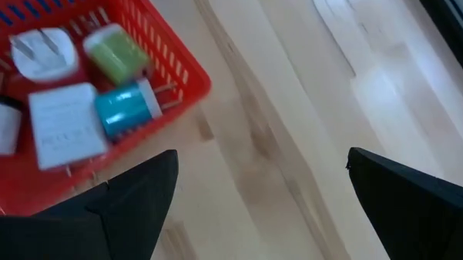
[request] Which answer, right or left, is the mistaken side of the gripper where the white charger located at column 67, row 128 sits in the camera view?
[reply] right
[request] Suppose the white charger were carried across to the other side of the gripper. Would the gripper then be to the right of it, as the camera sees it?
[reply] no
